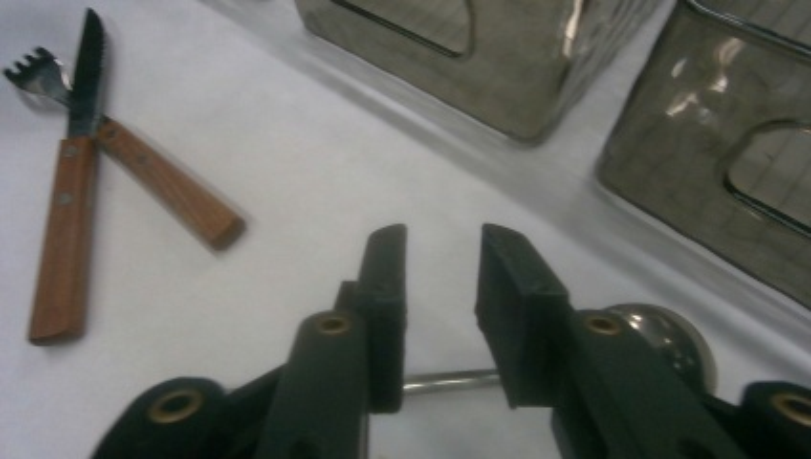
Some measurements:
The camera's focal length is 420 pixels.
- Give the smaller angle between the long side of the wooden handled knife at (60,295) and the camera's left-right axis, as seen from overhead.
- 75 deg
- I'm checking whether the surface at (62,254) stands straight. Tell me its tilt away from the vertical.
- 85 deg
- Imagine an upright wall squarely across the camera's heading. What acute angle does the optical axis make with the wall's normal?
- 63 deg
